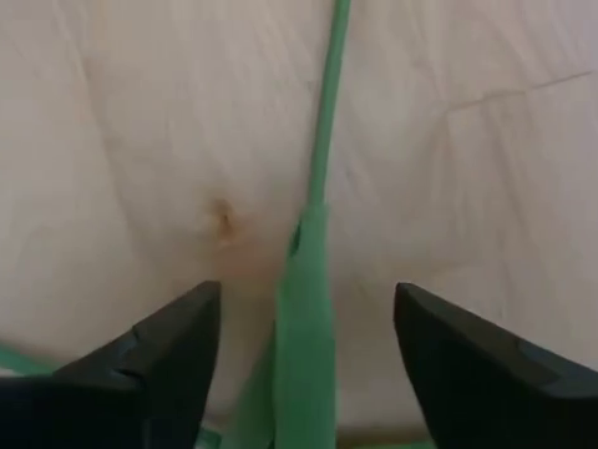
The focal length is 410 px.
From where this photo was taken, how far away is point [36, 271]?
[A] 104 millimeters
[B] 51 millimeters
A
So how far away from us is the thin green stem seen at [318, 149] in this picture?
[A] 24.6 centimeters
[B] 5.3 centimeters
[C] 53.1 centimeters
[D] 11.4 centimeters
D
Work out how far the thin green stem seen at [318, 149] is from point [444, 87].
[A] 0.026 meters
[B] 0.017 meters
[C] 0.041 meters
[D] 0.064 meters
C
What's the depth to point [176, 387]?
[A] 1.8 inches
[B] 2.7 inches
B
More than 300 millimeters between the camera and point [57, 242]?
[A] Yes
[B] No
B
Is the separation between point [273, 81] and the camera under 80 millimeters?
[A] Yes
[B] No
B
